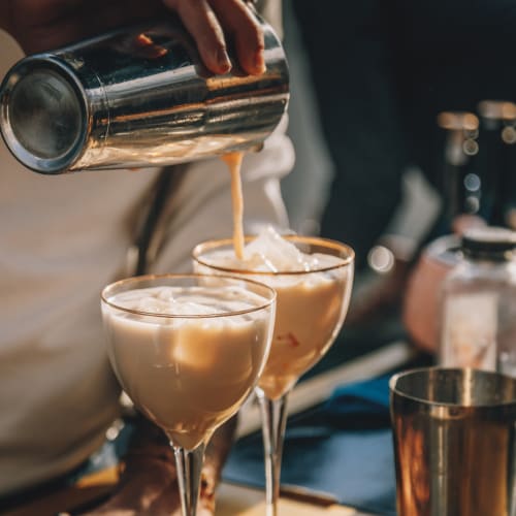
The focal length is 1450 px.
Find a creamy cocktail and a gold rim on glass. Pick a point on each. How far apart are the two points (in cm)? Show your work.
Creamy cocktail: pixel (295, 296), depth ≈ 76.2 cm
Gold rim on glass: pixel (193, 276), depth ≈ 73.7 cm
Difference in the image plane ≈ 5.4 cm
Depth difference = 76.2 - 73.7 = 2.5 cm
Distance = √(difference in the image plane² + depth difference²) = √(5.4² + 2.5²) = 6.0 cm
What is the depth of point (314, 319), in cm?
77.2
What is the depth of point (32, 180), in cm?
90.6
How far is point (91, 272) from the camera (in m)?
0.960
